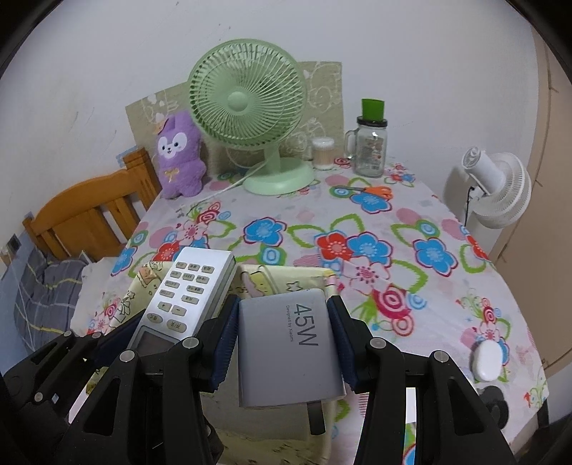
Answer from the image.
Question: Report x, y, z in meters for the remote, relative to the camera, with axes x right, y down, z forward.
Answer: [-0.059, 0.033, 0.127]

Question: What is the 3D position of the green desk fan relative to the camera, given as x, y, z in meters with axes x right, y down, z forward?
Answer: [-0.054, -0.220, 0.301]

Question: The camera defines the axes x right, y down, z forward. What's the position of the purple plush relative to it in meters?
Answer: [-0.250, -0.216, 0.449]

